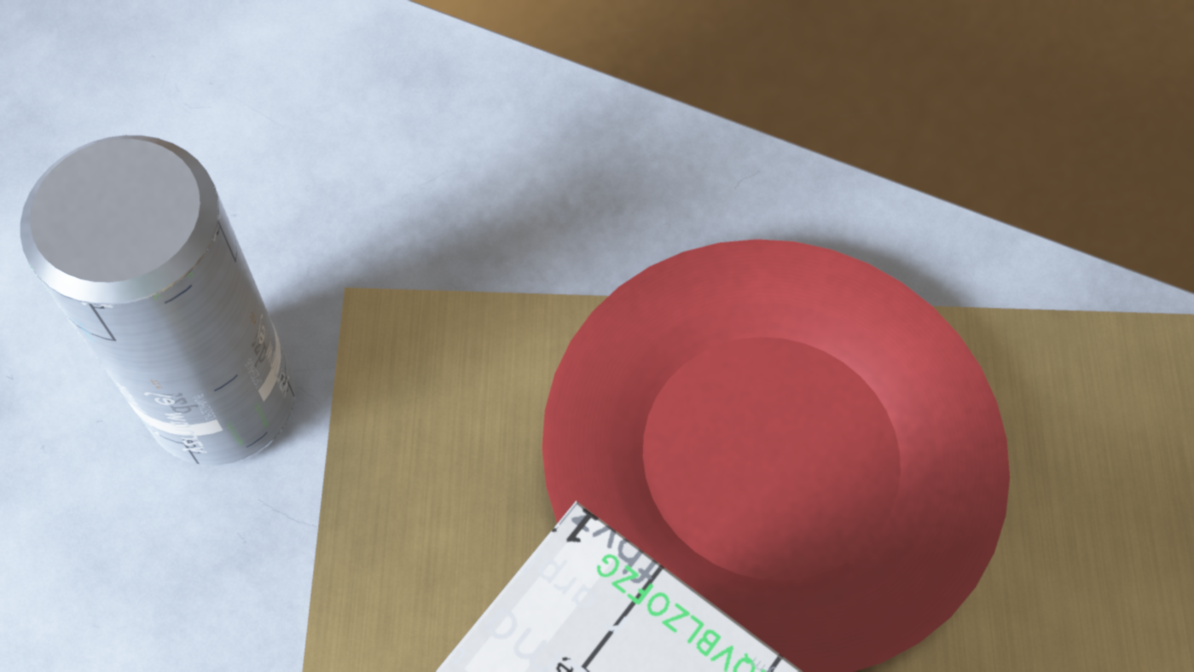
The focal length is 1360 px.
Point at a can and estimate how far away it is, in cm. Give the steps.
Pixel: (161, 294)
Opposite edges: (93, 353), (240, 246)
Apparent size = sqrt((240 - 93)**2 + (353 - 246)**2) = 182 px
Physical size ~ 5.3 cm
Distance = focal length * physical size / apparent size = 1360 * 5.3 / 182 = 39.6 cm
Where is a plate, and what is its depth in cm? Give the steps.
Pixel: (786, 445)
Opposite edges: (588, 318), (990, 559)
Apparent size = sqrt((990 - 588)**2 + (559 - 318)**2) = 469 px
Physical size ~ 16.1 cm
Distance = focal length * physical size / apparent size = 1360 * 16.1 / 469 = 46.7 cm
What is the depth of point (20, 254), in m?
0.511
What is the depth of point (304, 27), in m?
0.560
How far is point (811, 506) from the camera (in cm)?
47.4
